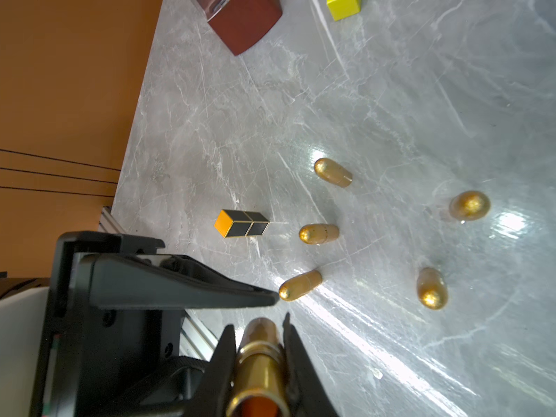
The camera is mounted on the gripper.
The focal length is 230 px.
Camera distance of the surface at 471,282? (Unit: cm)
It's 21.0 cm away.
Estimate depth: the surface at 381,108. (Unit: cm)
Roughly 25.4 cm.
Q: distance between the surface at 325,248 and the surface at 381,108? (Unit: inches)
~6.0 in
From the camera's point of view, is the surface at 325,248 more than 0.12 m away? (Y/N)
Y
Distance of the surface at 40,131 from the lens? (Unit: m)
The depth is 0.443 m.
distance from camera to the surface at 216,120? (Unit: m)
The camera is 0.384 m from the surface at 216,120.
